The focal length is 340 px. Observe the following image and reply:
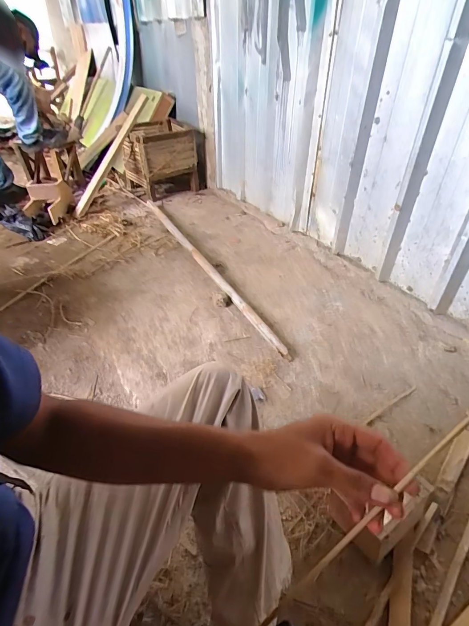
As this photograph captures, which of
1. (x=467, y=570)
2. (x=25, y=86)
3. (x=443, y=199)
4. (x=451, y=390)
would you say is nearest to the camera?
(x=467, y=570)

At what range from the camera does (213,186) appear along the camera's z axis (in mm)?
2287

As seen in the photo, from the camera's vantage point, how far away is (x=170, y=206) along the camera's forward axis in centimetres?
213.2

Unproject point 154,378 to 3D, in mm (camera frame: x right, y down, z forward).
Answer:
(-236, 193, 1015)

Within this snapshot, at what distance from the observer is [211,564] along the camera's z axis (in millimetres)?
536

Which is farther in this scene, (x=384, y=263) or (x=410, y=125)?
(x=384, y=263)

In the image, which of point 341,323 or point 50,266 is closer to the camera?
point 341,323

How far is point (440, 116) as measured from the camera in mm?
1024

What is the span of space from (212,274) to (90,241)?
712 mm

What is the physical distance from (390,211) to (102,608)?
4.392 feet

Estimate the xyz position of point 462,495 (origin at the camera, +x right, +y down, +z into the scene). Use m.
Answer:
(0.497, 0.397, 0.746)

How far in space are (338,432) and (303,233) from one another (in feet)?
4.93

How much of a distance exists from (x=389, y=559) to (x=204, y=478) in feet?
1.89

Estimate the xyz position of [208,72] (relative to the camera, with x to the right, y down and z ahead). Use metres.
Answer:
(-0.142, -1.308, 1.866)

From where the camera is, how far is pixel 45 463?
375 mm

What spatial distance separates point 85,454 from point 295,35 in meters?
1.75

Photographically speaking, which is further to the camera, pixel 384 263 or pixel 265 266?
pixel 265 266

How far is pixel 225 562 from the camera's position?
0.53 meters

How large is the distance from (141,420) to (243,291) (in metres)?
1.07

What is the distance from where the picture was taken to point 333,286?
1.41 meters

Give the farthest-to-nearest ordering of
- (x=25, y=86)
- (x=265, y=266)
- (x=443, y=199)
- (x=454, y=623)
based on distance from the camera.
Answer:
1. (x=25, y=86)
2. (x=265, y=266)
3. (x=443, y=199)
4. (x=454, y=623)

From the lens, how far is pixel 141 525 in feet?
1.43

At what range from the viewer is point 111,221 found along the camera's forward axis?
185.7 centimetres
